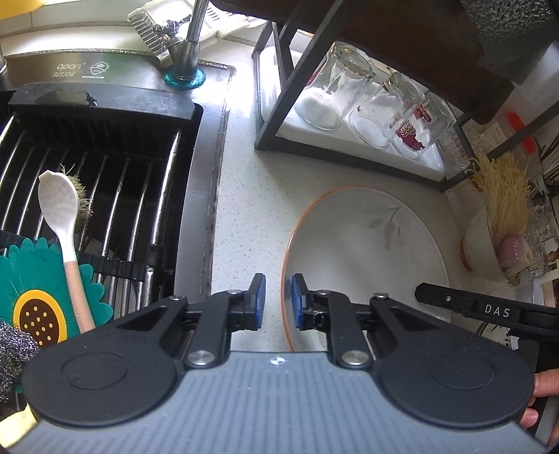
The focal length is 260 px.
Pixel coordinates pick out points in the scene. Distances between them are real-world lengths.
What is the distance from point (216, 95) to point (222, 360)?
0.818 feet

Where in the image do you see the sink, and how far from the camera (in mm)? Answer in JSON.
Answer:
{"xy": [196, 175], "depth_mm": 201}

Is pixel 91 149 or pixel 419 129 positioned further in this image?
pixel 419 129

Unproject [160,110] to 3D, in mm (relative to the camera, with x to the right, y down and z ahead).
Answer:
(-110, -100, 210)

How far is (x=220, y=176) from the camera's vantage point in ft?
0.683

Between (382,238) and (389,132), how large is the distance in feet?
0.505

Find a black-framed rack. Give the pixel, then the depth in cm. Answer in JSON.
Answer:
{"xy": [280, 115], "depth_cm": 19.1}

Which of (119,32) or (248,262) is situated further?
(119,32)

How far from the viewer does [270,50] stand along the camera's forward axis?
0.887 ft

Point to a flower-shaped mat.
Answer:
(35, 300)

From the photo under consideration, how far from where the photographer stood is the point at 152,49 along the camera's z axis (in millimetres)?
215

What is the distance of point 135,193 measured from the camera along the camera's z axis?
25.1 cm

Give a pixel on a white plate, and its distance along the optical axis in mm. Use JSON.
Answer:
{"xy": [367, 251], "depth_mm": 229}

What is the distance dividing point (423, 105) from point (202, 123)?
25.6 cm

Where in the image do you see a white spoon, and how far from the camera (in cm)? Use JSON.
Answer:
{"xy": [63, 217], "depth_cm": 18.5}

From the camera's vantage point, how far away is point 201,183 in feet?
0.656

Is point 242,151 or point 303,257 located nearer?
point 303,257

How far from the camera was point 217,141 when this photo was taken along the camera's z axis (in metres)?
0.220

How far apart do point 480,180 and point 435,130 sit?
88 millimetres

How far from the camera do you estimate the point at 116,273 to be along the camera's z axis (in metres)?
0.214

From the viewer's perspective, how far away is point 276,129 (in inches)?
8.16

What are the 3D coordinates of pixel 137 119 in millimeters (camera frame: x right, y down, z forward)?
(-131, -93, 207)

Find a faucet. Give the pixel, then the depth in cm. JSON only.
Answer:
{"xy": [189, 45], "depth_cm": 19.7}
